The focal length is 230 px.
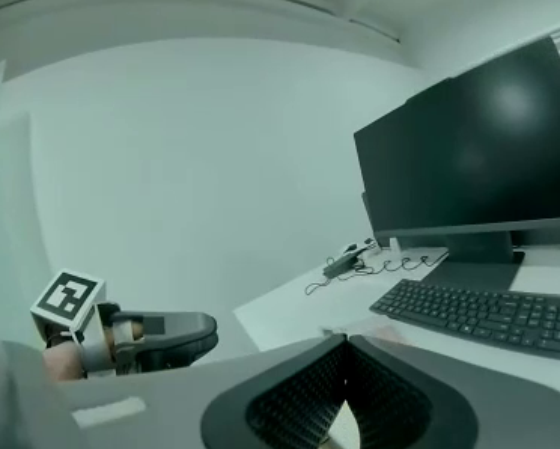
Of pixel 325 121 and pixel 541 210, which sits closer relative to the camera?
pixel 541 210

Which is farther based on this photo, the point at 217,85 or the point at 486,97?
the point at 217,85

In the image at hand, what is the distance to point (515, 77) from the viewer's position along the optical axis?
0.20 meters

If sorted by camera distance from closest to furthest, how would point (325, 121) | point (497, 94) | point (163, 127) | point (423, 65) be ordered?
point (497, 94) < point (163, 127) < point (325, 121) < point (423, 65)

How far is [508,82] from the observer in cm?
20.9

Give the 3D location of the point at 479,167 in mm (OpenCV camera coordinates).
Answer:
(346, -108, 295)

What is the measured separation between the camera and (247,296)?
1397 millimetres

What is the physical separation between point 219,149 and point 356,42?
1.98m

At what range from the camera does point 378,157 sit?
0.53 m

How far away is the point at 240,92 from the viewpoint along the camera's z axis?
5.061 feet

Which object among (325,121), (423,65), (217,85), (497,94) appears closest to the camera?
(497,94)

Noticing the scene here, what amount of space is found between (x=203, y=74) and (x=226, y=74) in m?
0.16

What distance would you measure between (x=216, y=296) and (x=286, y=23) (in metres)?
2.33

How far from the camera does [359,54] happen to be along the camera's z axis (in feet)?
6.45

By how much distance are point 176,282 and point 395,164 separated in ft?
4.16

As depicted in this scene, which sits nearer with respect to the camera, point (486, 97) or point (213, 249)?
point (486, 97)

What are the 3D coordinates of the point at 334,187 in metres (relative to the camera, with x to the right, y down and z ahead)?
(0.400, -0.280, 1.657)

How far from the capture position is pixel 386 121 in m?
0.48

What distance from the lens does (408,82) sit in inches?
84.86

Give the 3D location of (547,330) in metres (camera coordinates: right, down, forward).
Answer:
(0.327, 0.144, 0.142)

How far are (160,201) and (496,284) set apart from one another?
152.0cm

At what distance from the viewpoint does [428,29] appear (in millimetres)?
1927

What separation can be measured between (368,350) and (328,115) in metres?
1.93
